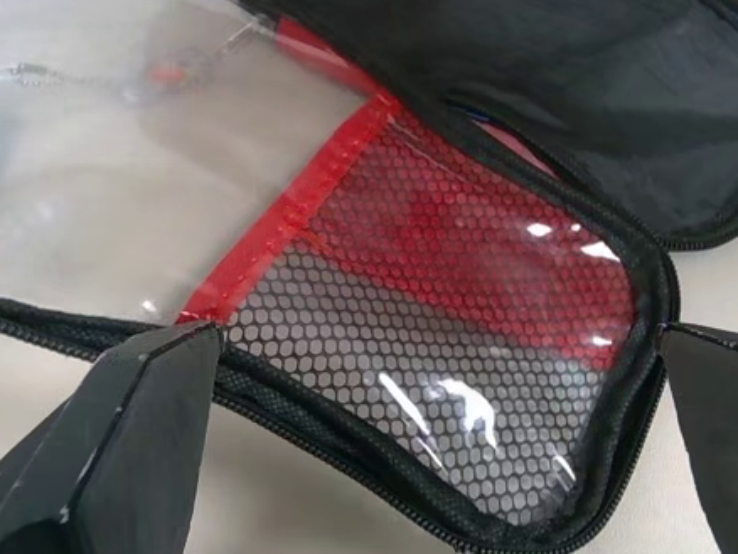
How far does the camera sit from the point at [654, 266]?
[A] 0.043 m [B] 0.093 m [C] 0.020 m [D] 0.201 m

D

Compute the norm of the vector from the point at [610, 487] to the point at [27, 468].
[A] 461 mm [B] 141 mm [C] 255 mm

B

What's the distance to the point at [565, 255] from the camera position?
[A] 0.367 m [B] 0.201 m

B

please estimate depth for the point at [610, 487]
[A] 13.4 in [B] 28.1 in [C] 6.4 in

C

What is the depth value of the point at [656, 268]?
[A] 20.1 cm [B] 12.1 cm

A

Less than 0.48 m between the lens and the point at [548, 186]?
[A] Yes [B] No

A

